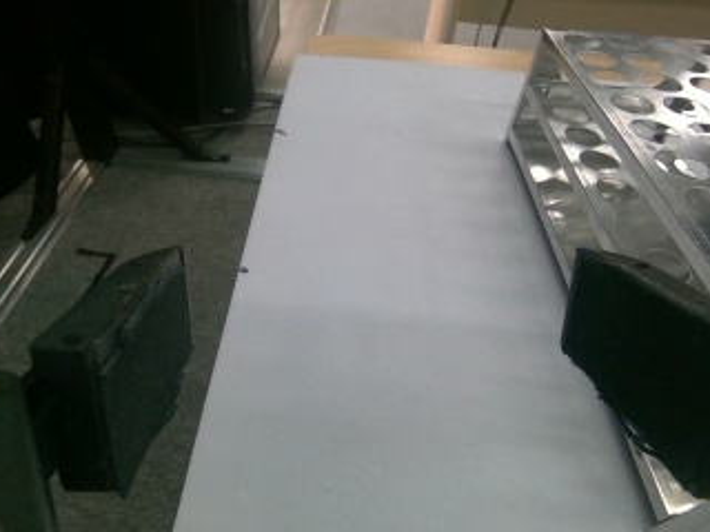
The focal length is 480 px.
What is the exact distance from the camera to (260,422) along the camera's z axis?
0.174m

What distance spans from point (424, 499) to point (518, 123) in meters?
0.238

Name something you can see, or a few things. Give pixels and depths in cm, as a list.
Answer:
- perforated shiny metal rack [680,142]: 19.5 cm

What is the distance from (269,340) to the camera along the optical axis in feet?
0.656

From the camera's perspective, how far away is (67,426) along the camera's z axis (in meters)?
0.063

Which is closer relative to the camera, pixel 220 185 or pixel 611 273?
pixel 611 273

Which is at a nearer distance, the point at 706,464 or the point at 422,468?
the point at 706,464

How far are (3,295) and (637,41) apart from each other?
120.3 cm

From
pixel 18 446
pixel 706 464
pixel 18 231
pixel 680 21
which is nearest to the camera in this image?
pixel 18 446

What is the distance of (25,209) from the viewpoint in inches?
47.18

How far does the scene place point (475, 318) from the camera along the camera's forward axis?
219 millimetres

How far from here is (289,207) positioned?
0.261 m

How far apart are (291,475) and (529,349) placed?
11.3 centimetres

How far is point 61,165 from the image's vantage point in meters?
1.229

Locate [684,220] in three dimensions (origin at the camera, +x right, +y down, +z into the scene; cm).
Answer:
(10.6, -1.5, 16.1)

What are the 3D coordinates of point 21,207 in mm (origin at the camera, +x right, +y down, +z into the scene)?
(-873, -154, 1205)

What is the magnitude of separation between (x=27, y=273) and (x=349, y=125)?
105.3 centimetres

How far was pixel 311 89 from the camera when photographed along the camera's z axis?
1.174 feet
